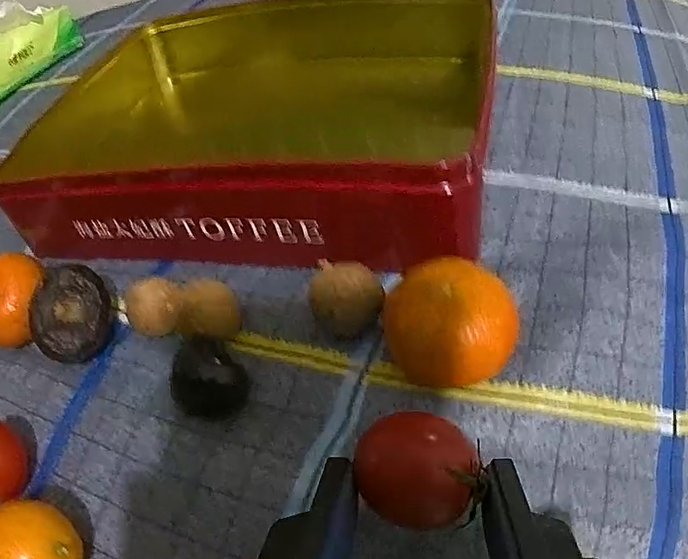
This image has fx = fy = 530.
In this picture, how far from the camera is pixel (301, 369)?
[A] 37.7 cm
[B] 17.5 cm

B

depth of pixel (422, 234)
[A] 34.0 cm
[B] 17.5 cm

B

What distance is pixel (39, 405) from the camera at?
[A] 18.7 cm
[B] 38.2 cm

A

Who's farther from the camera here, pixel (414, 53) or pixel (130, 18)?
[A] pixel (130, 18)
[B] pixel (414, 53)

A

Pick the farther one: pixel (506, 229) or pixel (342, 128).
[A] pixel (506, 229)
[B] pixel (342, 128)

B

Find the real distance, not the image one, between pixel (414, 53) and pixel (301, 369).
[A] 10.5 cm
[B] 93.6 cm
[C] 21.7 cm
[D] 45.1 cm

C

